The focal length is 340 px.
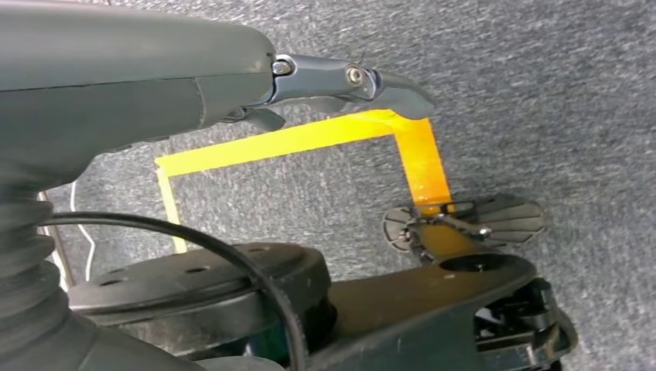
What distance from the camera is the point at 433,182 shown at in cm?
40.9

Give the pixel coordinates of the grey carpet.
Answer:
(558, 93)
